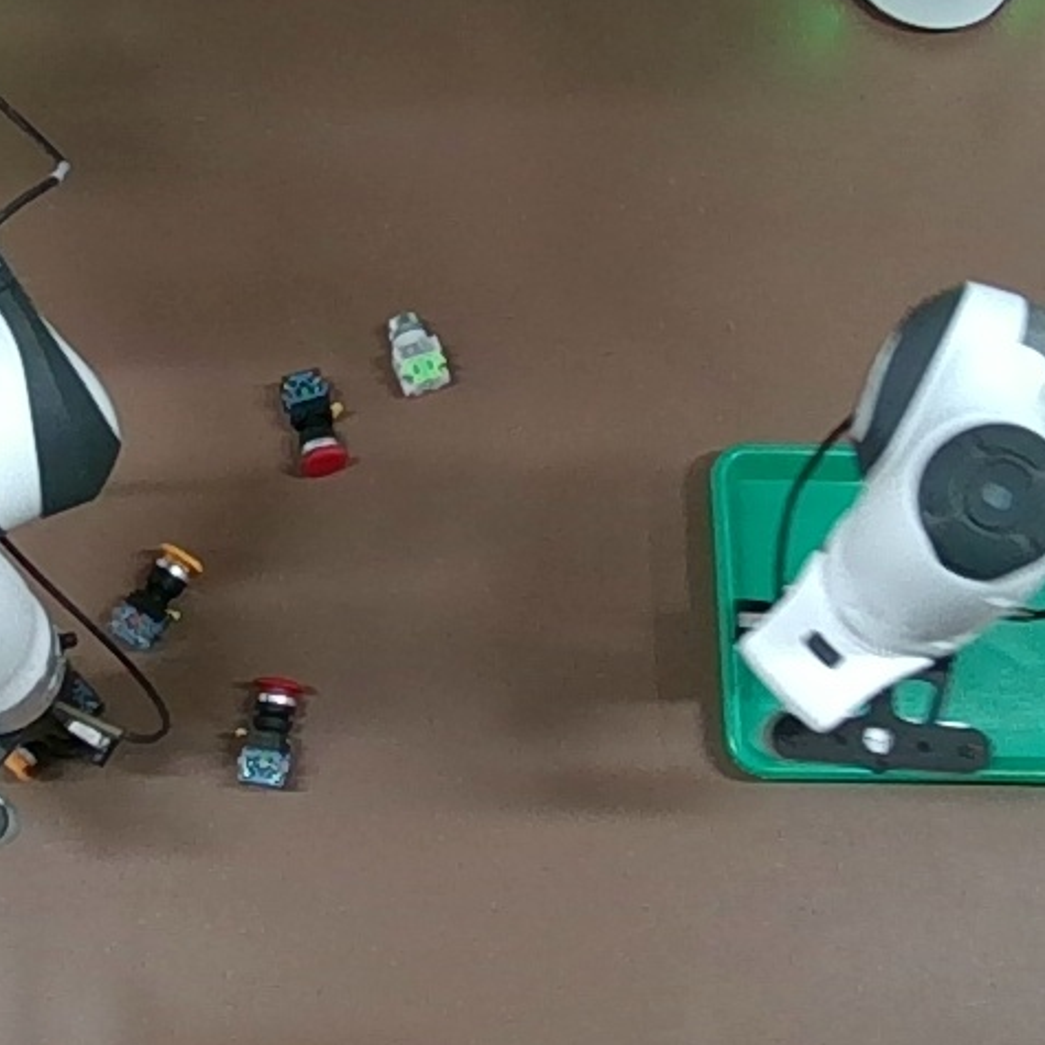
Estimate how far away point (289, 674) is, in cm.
106.7
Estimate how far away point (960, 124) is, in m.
1.230
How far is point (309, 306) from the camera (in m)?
1.180
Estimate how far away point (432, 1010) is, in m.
0.992
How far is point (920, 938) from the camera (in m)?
1.000
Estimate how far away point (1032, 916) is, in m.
1.006
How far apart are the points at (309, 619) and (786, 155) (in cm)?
56.9
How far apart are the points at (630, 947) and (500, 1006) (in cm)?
10.1
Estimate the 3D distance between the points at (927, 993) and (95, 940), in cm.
57.9
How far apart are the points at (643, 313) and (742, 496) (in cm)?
17.6
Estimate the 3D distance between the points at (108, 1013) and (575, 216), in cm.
72.2
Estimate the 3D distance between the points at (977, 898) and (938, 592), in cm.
47.9
